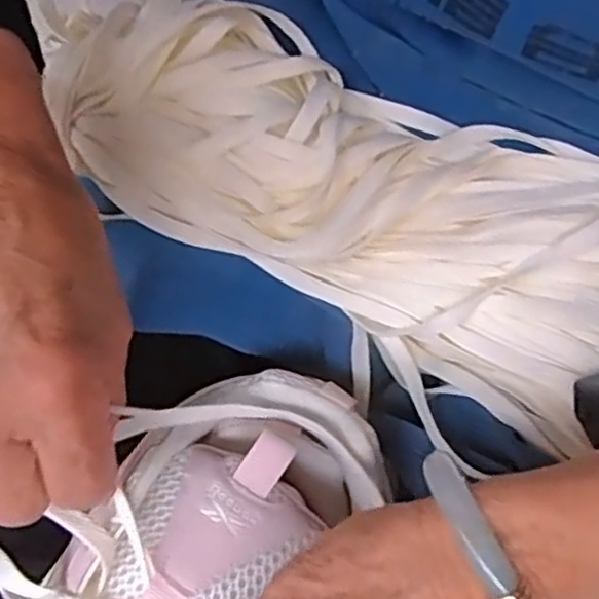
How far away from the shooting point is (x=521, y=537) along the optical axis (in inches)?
7.45

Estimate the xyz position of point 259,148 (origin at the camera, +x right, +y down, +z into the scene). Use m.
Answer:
(-0.016, -0.062, 0.307)

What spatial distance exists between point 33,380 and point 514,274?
189 millimetres

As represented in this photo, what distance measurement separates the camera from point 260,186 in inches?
11.99

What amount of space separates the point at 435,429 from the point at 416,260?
0.234ft

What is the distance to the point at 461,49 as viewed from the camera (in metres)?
0.291

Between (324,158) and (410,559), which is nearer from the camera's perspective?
(410,559)

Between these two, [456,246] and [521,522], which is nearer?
[521,522]

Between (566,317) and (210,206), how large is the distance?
15.3cm

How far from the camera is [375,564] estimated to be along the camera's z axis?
0.651 ft

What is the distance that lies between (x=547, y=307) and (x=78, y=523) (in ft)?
0.637

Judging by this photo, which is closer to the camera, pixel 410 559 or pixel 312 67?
pixel 410 559

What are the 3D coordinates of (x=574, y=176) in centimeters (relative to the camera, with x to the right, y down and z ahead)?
(11.9, -5.3, 31.6)

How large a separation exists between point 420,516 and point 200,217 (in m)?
0.163

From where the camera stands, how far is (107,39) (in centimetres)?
32.5

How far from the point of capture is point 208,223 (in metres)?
0.313

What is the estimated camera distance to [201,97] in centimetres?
31.6

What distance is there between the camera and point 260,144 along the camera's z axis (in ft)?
1.008

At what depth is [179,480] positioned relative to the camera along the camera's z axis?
0.925 feet

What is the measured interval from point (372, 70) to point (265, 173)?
73 millimetres

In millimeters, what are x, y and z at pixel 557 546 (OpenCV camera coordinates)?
(66, 63, 186)
